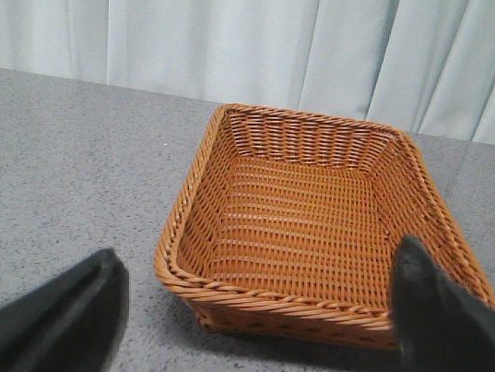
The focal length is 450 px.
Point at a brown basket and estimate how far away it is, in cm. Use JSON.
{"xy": [297, 204], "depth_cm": 49.3}
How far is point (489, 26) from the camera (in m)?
0.69
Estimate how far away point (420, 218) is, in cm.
43.2
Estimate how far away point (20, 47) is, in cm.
71.0
